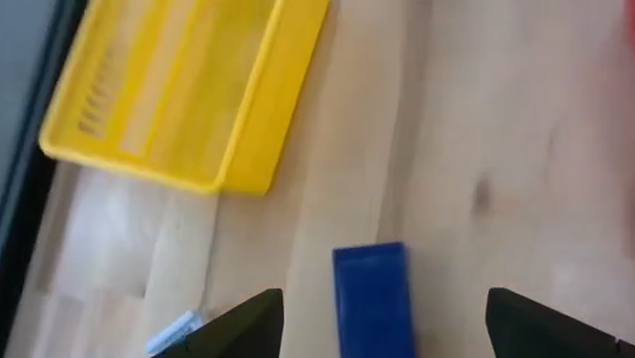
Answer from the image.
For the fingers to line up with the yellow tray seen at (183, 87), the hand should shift 111 mm left.
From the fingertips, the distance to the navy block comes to 65 mm.
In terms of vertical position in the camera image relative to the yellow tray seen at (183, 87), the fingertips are further down.
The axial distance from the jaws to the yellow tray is 160 mm.
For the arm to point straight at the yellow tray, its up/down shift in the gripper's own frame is 53 mm up.
